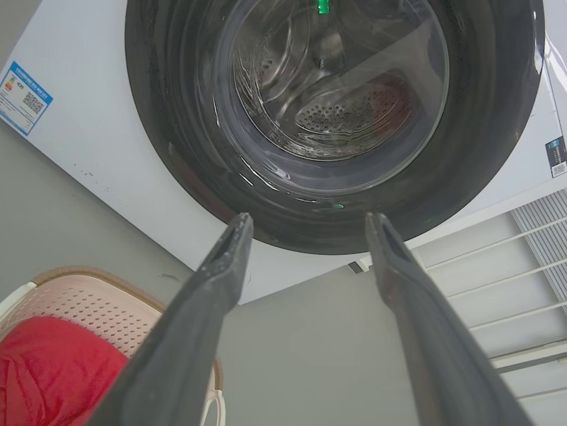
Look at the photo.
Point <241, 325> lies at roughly 0.753 meters from the camera.
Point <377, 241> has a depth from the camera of 0.090 meters.
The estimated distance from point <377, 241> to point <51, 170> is 0.670 meters.
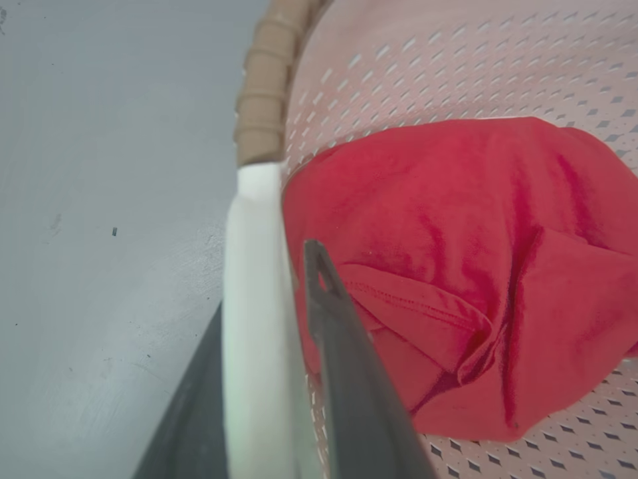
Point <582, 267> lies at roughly 0.210 meters from the camera.
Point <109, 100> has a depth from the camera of 0.382 meters.
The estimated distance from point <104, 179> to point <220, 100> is 0.175 meters.
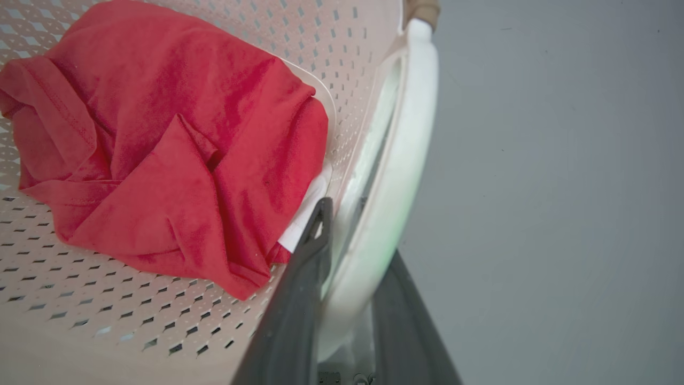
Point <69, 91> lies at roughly 0.193 meters from the camera.
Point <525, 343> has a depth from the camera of 0.379 meters.
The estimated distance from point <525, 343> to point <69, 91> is 0.602 meters.
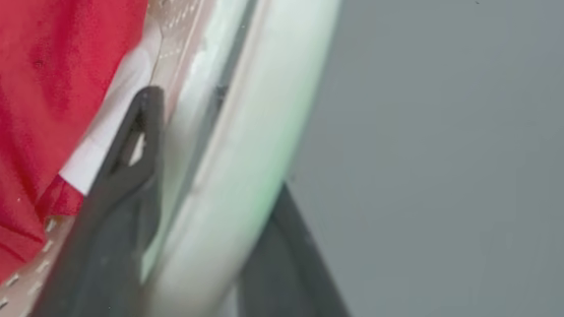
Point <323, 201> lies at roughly 0.429 meters from the camera.
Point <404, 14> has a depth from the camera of 0.437 meters.
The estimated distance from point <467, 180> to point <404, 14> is 0.145 meters.
